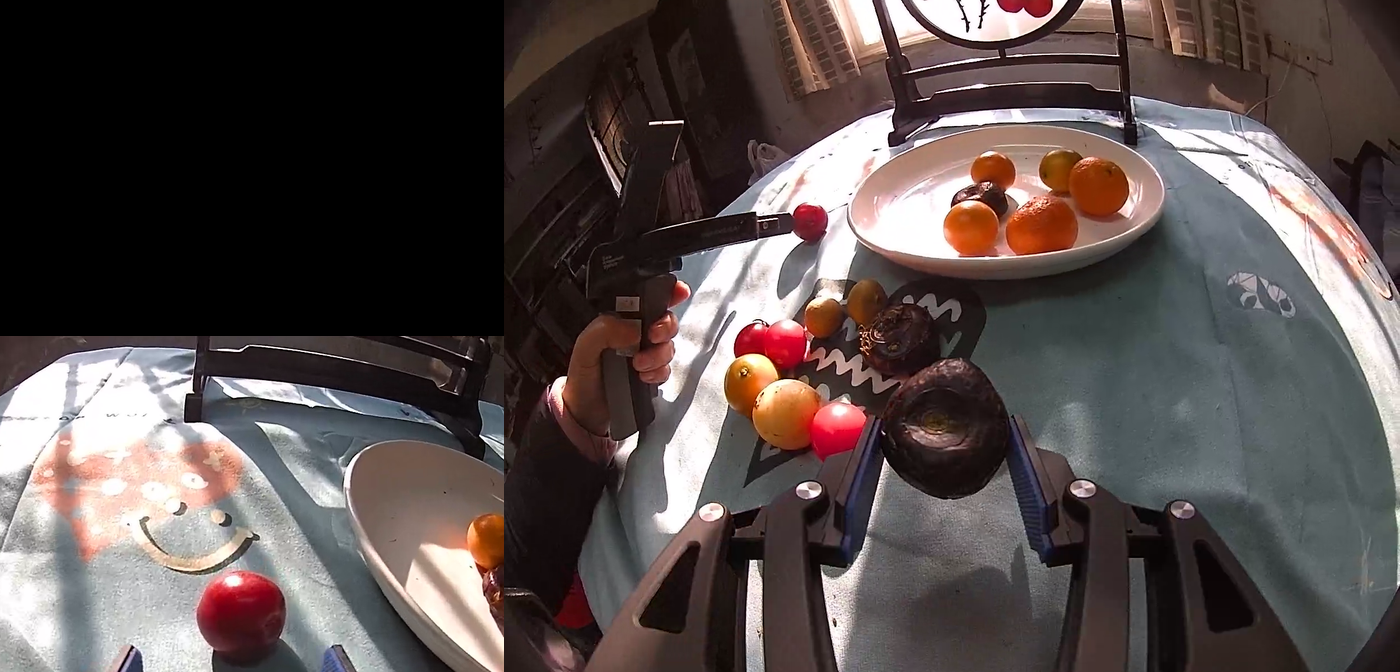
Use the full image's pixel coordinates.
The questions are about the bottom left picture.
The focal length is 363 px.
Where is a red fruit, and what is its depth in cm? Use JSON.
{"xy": [242, 617], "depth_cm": 14.9}
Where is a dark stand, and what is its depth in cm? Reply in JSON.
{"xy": [338, 366], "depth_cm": 36.5}
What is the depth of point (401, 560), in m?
0.208
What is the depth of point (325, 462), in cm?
28.9
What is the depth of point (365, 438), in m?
0.320
